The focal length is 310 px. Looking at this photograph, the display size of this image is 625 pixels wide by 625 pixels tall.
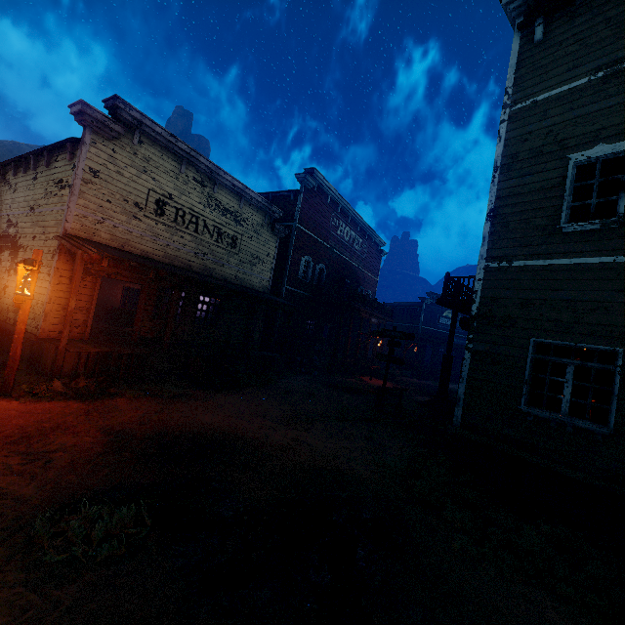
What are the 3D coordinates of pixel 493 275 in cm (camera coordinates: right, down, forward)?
(433, -88, 748)

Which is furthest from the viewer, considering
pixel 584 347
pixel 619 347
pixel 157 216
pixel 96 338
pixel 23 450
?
pixel 157 216

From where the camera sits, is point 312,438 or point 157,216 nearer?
point 312,438

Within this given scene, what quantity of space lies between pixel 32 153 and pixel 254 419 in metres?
12.3

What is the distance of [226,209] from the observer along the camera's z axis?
14.7 meters

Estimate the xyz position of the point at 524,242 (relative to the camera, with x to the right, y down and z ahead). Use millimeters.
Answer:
(4814, -1582, 7082)

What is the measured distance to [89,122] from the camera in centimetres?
960

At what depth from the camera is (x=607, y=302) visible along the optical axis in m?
5.85

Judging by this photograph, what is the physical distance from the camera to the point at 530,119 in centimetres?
744

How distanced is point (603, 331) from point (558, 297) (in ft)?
3.19

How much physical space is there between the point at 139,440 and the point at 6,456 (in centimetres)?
186

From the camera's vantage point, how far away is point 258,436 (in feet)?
24.3

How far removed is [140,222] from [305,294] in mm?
11881

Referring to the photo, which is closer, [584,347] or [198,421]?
[584,347]

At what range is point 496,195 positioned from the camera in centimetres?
774

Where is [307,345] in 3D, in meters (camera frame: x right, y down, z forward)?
(-0.33, 2.00, 19.06)

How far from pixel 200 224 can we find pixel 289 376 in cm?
861

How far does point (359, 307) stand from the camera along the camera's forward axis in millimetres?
21688

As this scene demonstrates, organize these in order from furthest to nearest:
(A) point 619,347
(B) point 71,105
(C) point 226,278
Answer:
(C) point 226,278 > (B) point 71,105 > (A) point 619,347

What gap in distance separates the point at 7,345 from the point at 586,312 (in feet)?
54.5

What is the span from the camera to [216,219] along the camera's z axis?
46.9 ft

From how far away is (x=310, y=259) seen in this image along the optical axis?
21453mm

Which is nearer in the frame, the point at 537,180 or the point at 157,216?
the point at 537,180
